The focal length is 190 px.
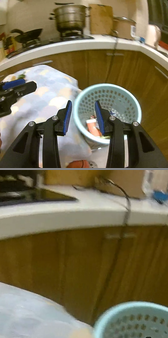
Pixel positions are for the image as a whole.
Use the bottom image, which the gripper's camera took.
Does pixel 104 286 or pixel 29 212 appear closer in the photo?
pixel 29 212

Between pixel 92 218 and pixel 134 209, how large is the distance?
0.587 ft

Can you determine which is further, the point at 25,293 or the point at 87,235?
the point at 87,235

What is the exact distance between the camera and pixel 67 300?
0.629 metres

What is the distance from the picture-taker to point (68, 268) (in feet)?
1.873

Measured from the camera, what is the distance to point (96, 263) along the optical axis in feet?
2.080

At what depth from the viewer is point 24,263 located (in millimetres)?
471

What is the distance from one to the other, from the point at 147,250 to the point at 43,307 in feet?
1.940

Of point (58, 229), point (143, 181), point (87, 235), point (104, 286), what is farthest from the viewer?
point (143, 181)

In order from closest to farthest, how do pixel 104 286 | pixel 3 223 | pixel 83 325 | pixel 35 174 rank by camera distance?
pixel 83 325
pixel 3 223
pixel 35 174
pixel 104 286

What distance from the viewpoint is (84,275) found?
62.6 centimetres

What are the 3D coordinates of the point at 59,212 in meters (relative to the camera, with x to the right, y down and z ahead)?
(-0.060, -0.103, 0.456)

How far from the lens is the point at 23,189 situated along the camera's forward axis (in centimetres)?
64.2

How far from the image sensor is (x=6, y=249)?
42.3cm

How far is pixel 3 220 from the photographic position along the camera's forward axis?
0.382 m

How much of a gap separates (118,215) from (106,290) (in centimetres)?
31.0

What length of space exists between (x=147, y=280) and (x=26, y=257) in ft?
2.033

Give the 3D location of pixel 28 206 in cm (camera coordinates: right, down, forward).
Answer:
(-13.9, -12.4, 45.7)

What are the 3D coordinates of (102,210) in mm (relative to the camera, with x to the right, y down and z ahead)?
(49, -125, 530)

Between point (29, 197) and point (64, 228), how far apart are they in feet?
0.529

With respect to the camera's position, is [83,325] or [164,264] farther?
[164,264]

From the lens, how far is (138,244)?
726 millimetres

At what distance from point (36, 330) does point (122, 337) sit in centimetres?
28.0
